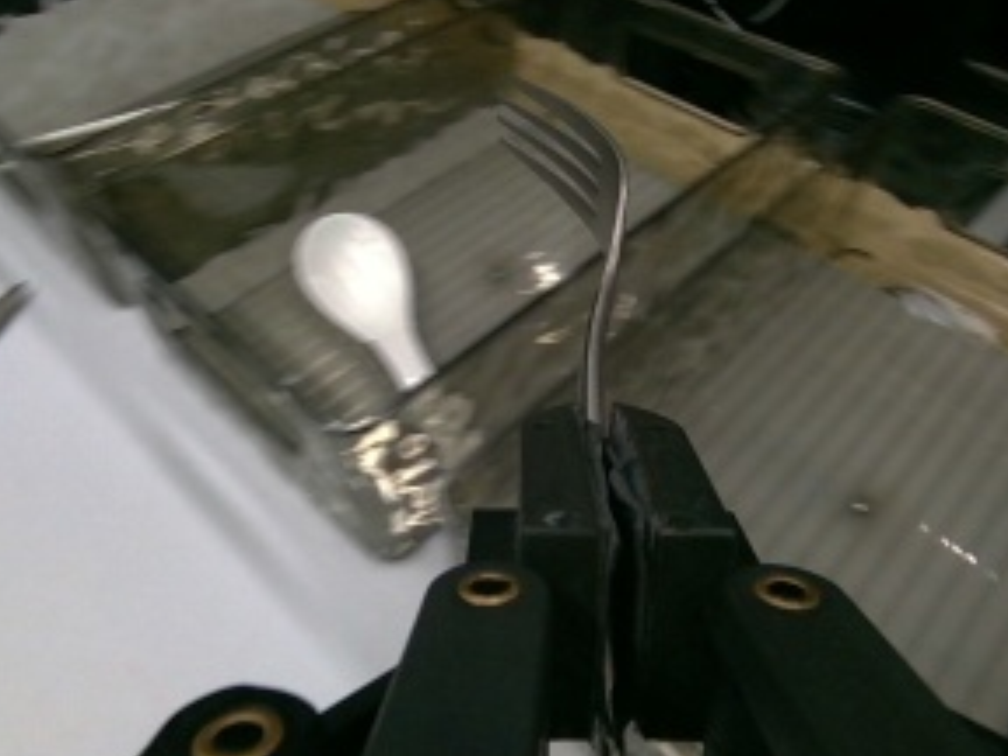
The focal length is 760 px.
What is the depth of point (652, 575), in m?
0.075
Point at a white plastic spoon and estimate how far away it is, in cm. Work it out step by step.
Location: (351, 264)
Endpoints: (342, 327), (407, 263)
Span in pixels = √((407 − 342)² + (327 − 263)²) = 91 px
True span ≈ 4.0 cm
Distance from the camera = focal length × true span ÷ span in pixels = 760 × 4.0 ÷ 91 = 33.4 cm
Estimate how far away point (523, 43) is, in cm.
40.7
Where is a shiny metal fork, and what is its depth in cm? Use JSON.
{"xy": [582, 145], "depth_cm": 17.8}
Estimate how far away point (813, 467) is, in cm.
27.9
